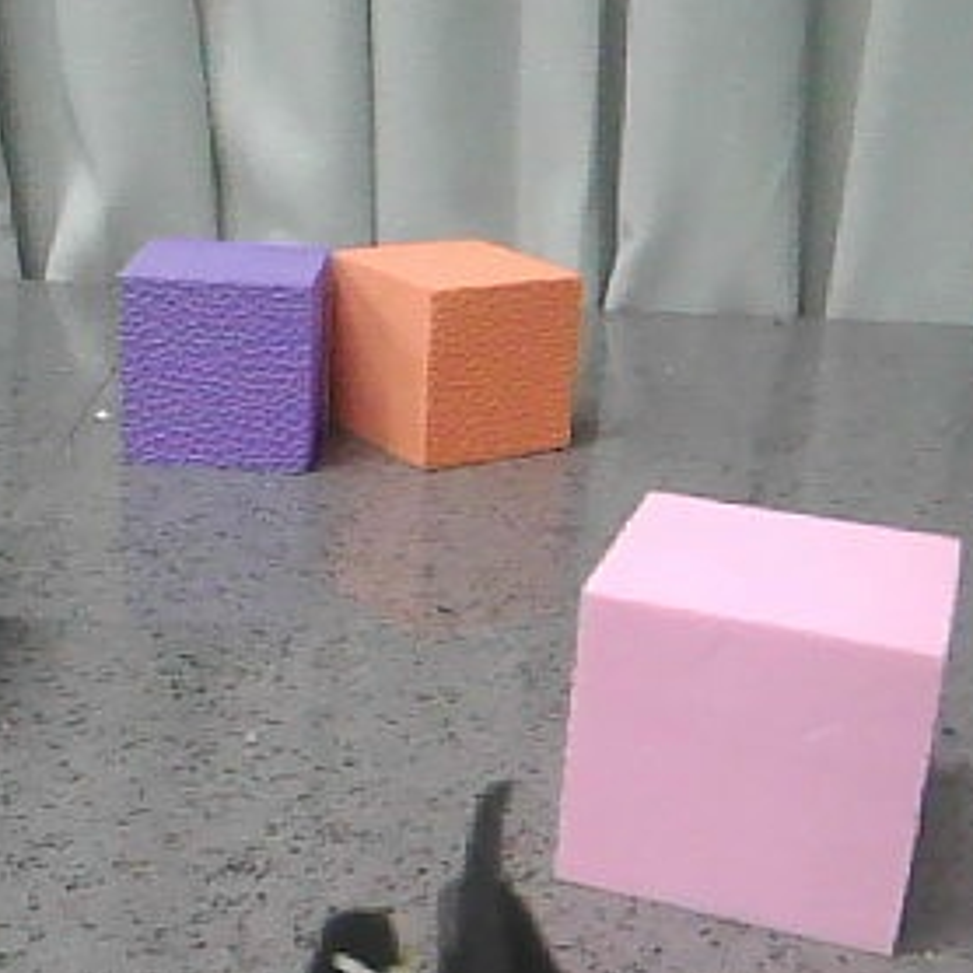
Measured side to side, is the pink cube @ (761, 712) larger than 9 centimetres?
no
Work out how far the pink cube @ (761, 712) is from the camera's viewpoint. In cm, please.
The camera is 30 centimetres from the pink cube @ (761, 712).
